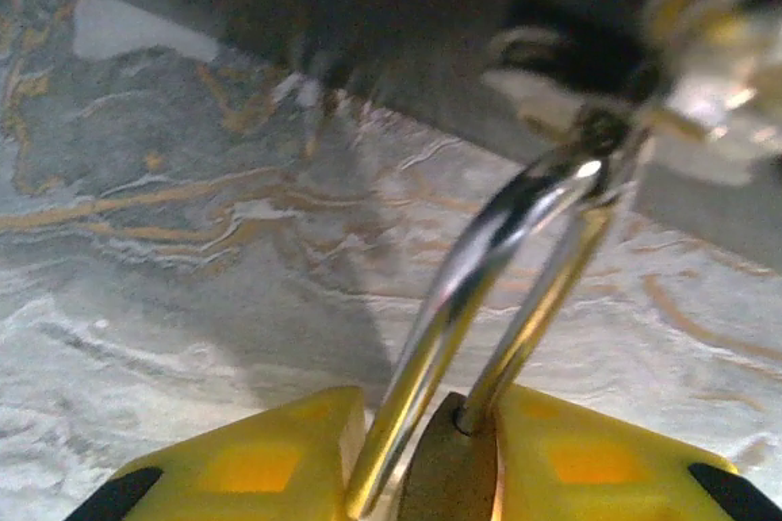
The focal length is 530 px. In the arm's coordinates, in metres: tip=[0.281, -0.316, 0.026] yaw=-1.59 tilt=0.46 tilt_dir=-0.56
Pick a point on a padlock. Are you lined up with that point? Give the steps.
Padlock: pixel (448, 485)
Going straight down, the gripper lands at: (421, 414)
Offset right in the picture: about 0.001 m
Offset up in the picture: about -0.007 m
Picture right, in the arm's axes = (cos(yaw), sin(yaw)) = (cos(-1.59), sin(-1.59)) = (-0.019, -1.000)
Picture up, in the arm's axes = (-sin(yaw), cos(yaw)) = (1.000, -0.019)
Move = offset right * picture right + offset up * picture up = 0.001 * (-0.019, -1.000) + (-0.007) * (1.000, -0.019) = (-0.007, -0.001) m
New position = tip + move = (0.281, -0.316) + (-0.007, -0.001) = (0.274, -0.317) m
Length of the move = sqrt((-0.007)^2 + (-0.001)^2) = 0.007 m
Lined up (within 0.02 m)? 0.007 < 0.02, so yes
